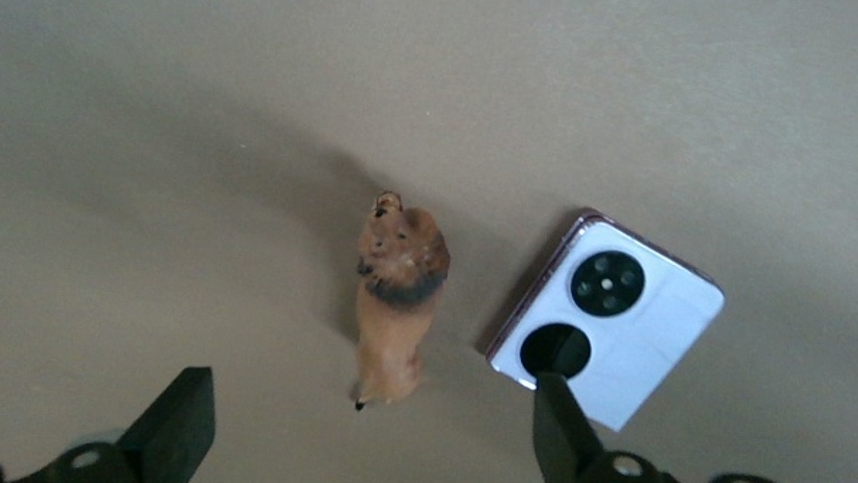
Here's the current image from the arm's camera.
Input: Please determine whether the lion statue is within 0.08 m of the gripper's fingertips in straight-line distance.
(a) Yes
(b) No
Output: (a) Yes
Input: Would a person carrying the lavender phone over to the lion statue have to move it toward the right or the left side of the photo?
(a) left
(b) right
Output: (a) left
